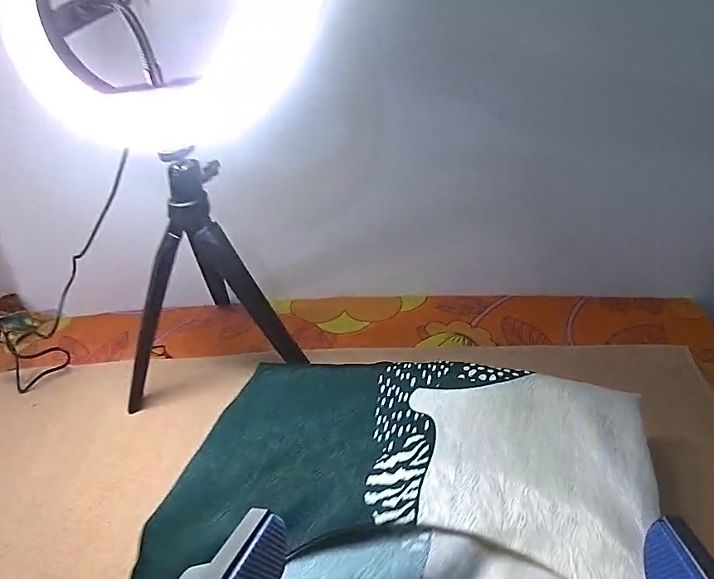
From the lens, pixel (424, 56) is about 37.8 centimetres away.
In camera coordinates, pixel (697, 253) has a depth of 43.5 centimetres.
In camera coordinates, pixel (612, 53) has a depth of 34.4 centimetres.
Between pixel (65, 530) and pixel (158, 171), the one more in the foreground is pixel (65, 530).
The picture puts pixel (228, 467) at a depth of 28.3 centimetres.
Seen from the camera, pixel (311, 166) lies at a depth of 44.2 centimetres.
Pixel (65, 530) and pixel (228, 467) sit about 15.9 centimetres from each other.
